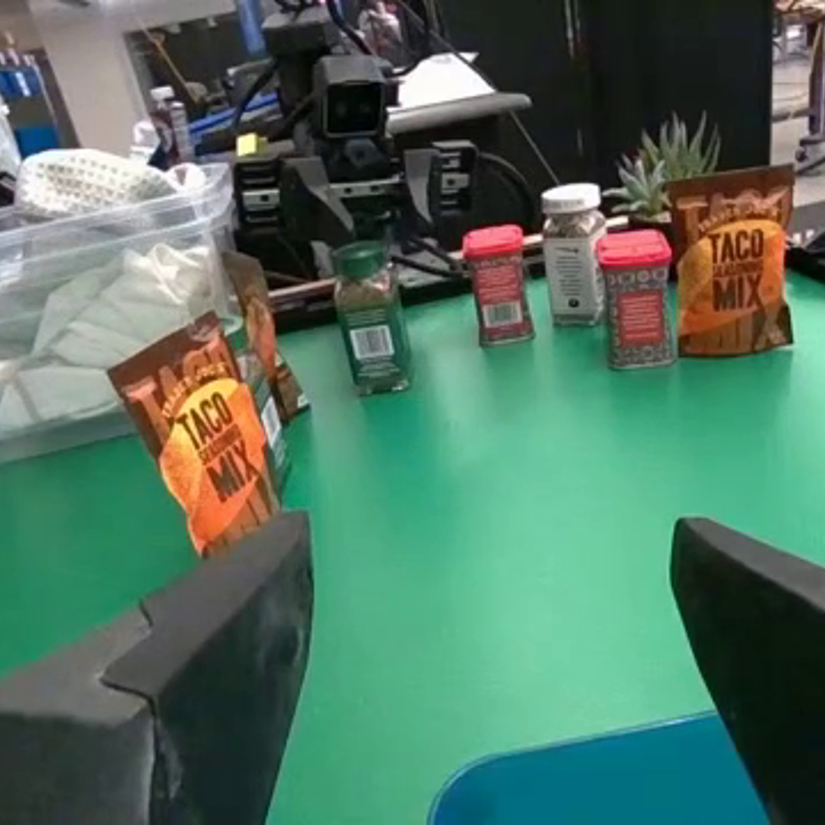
**The orange-brown packet near (727, 207) left of the gripper?**
No

**How far ahead, along the approach direction, is the orange-brown packet near (727, 207) from the gripper fingers?**
0.402m

**Going 0.036m along the direction the fingers point: short of the blue bin near (656, 775) still?**
Yes

**Shift the hand to face the blue bin near (656, 775): how much over and up or down?**
0.050m right / 0.107m down

